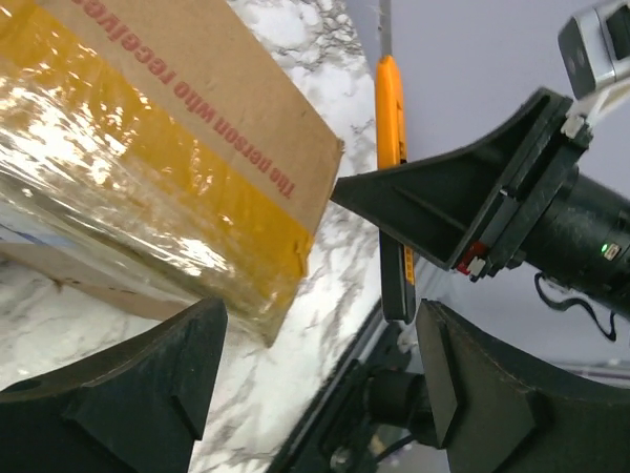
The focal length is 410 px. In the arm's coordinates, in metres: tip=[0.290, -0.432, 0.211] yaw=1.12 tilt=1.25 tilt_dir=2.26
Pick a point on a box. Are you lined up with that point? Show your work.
Box: at (171, 162)
Spot straight below the gripper: (98, 316)
Gap right in the image ≈ -0.035 m (as if seen from straight overhead; perspective puts the point's pixel right of the landing spot)
Gap up in the image ≈ 0.056 m
Image right, in the arm's axes = (cos(yaw), sin(yaw)) = (cos(1.12), sin(1.12)) = (0.436, 0.900)
Image up, in the arm's axes = (-sin(yaw), cos(yaw)) = (-0.900, 0.436)
Move = gap right × image right + gap up × image up = -0.035 × (0.436, 0.900) + 0.056 × (-0.900, 0.436) = (-0.066, -0.007) m
Goal = tip + move = (0.290, -0.432) + (-0.066, -0.007) = (0.224, -0.439) m
Distance to move = √((-0.066)² + (-0.007)²) = 0.066 m
Lined up (within 0.02 m)? 0.066 ≥ 0.02, so no
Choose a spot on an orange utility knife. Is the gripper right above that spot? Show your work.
Orange utility knife: at (397, 258)
Spot straight below the gripper: (98, 316)
Gap right in the image ≈ 0.104 m
Gap up in the image ≈ 0.035 m
Image right, in the arm's axes = (cos(yaw), sin(yaw)) = (cos(1.12), sin(1.12)) = (0.436, 0.900)
Image up, in the arm's axes = (-sin(yaw), cos(yaw)) = (-0.900, 0.436)
Move = gap right × image right + gap up × image up = 0.104 × (0.436, 0.900) + 0.035 × (-0.900, 0.436) = (0.014, 0.109) m
Goal = tip + move = (0.290, -0.432) + (0.014, 0.109) = (0.304, -0.323) m
Distance to move = √(0.014² + 0.109²) = 0.110 m
Lined up (within 0.02 m)? 0.110 ≥ 0.02, so no
